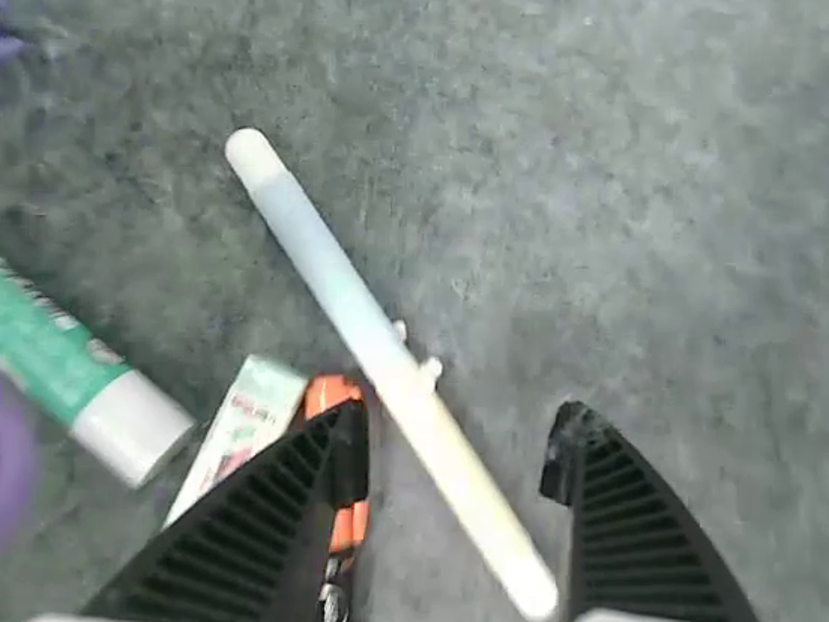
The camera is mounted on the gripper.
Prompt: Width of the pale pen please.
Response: 1.2 centimeters

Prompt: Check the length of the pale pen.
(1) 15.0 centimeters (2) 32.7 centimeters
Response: 1

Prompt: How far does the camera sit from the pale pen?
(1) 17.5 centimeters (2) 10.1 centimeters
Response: 1

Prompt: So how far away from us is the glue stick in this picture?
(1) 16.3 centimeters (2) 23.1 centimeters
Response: 1

